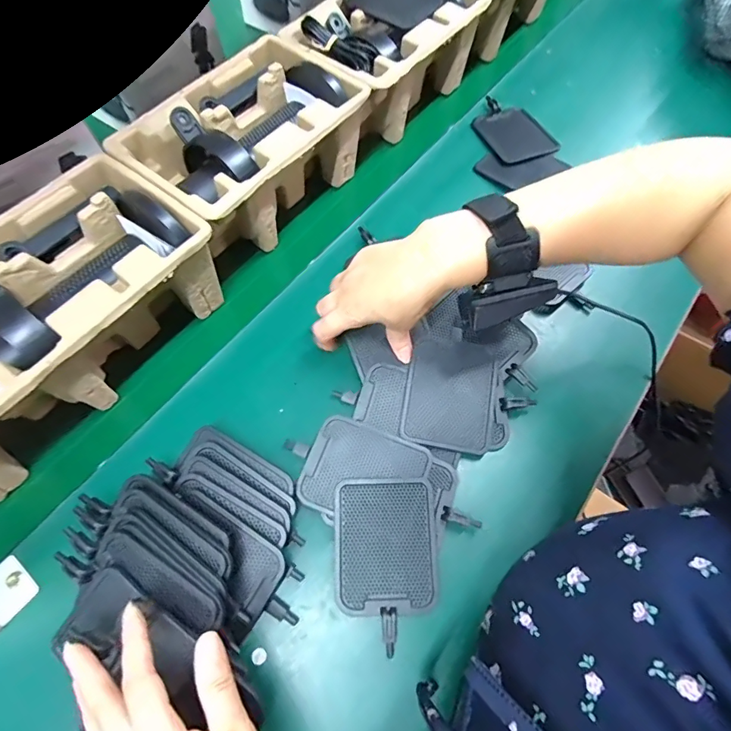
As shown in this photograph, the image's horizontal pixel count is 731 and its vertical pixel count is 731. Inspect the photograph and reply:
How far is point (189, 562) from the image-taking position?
0.306 metres

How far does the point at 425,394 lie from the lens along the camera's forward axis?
394 mm

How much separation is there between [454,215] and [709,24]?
0.652 m

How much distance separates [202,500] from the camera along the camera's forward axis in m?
0.340

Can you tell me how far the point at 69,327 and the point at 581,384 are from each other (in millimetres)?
461

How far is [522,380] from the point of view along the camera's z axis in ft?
1.330

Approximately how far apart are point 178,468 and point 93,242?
21.7 cm

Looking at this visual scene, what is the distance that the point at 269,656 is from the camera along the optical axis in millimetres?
324

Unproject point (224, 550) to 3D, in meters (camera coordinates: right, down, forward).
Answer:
(-0.102, 0.134, 0.315)

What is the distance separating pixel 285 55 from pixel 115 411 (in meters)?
0.415

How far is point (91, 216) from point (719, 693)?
487mm

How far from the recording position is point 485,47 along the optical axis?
0.627 metres

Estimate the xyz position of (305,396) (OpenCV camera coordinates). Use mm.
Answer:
(-57, 29, 408)

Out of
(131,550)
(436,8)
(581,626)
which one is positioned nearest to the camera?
(581,626)

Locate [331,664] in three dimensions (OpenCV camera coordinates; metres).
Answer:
(-0.025, 0.221, 0.323)

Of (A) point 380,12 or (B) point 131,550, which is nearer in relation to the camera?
(B) point 131,550

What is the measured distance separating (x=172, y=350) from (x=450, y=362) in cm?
28.6

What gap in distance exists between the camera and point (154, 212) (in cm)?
36.8

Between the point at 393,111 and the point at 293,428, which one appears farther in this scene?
the point at 393,111

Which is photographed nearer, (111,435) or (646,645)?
(646,645)

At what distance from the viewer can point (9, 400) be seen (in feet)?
0.982

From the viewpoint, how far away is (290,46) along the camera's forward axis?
47.4 centimetres

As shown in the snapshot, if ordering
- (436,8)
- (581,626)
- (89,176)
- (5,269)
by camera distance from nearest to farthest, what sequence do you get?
(581,626) → (5,269) → (89,176) → (436,8)
